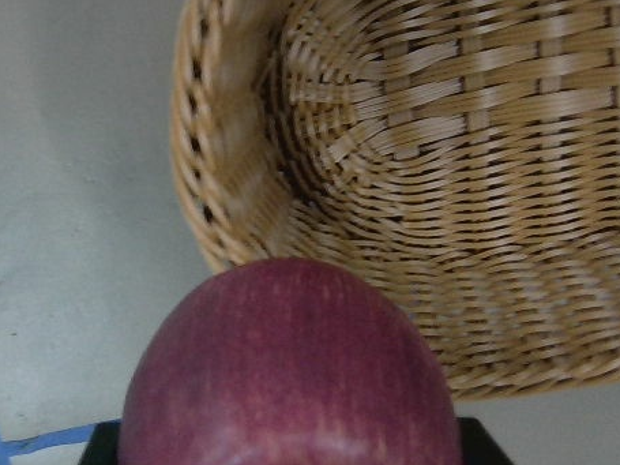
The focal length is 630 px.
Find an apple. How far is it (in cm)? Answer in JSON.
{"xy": [290, 417], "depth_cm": 12.5}
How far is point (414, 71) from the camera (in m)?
0.280
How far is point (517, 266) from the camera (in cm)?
29.6
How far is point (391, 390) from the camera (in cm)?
13.1
